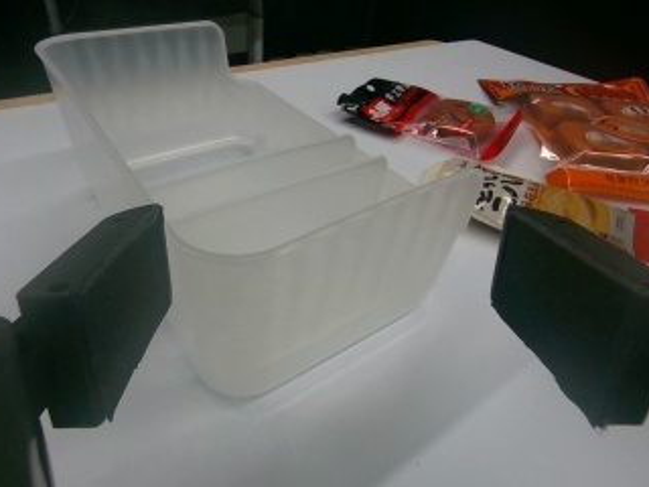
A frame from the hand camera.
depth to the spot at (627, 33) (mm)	626
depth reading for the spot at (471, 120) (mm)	392
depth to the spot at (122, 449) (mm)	166
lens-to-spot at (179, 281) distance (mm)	135
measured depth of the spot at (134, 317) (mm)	84
